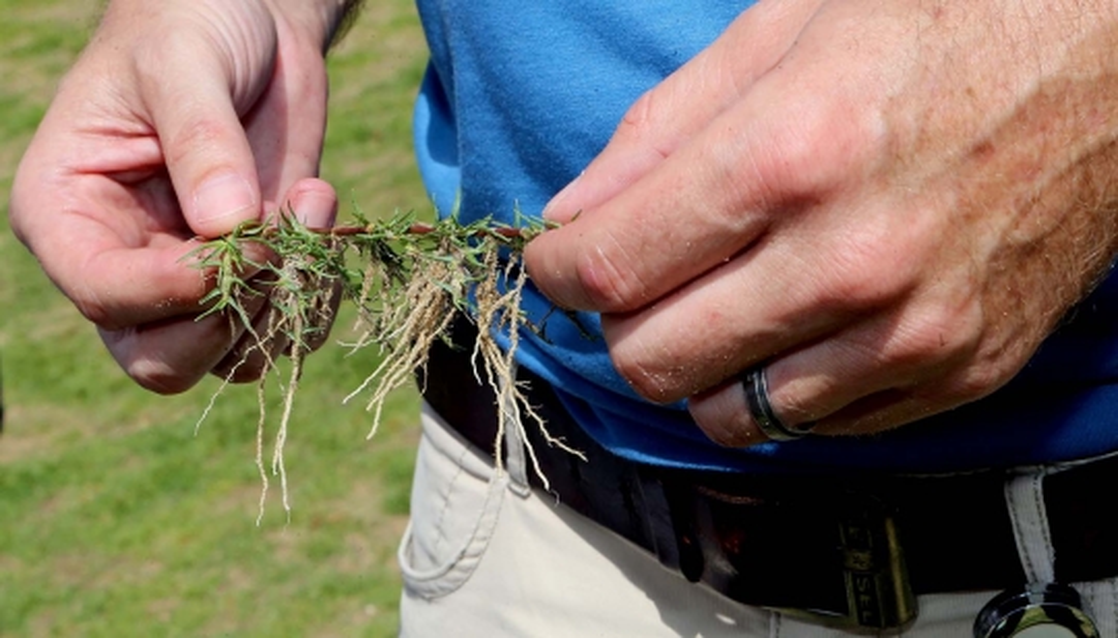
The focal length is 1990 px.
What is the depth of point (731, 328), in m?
0.593
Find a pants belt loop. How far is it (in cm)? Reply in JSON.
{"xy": [1032, 525], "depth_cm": 67.2}
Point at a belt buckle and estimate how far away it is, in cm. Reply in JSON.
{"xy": [868, 570], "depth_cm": 68.2}
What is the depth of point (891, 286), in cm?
57.3
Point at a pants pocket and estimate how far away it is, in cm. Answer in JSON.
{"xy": [448, 512], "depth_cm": 83.2}
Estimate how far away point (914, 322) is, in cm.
58.1
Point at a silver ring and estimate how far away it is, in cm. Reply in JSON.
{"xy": [765, 409], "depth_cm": 61.2}
